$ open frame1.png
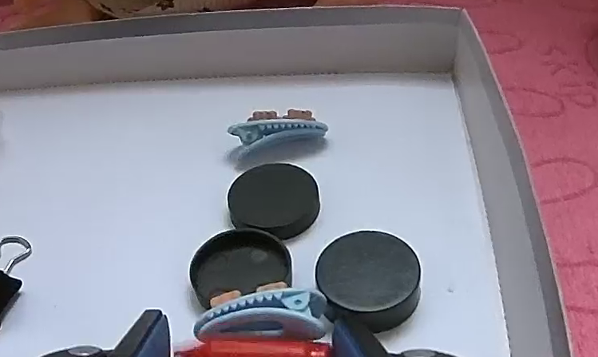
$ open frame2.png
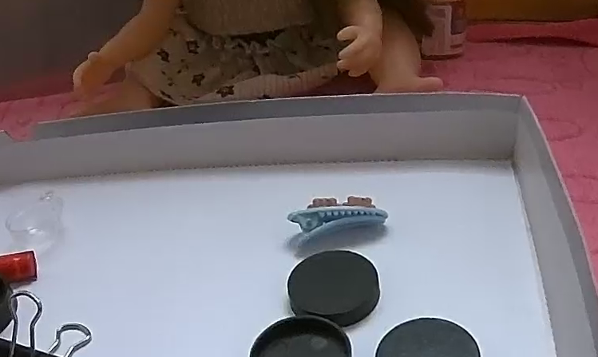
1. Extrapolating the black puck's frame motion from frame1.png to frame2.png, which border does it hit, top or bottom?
bottom
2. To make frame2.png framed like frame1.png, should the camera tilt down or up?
down
